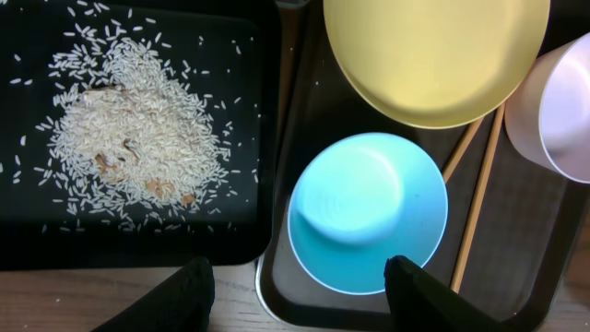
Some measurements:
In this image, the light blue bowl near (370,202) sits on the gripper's right.
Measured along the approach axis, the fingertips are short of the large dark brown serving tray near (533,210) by 172 mm.
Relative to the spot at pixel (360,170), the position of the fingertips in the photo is lower.
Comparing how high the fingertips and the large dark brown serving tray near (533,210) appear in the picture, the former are lower.
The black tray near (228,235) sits 159 mm from the gripper's fingertips.
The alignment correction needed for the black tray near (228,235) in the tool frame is 56 mm to the left and 85 mm down.
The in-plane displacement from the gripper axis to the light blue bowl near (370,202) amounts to 64 mm to the right and 70 mm down.
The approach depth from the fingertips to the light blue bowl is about 149 mm.
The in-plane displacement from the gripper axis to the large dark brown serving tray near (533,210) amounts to 232 mm to the right and 94 mm down.
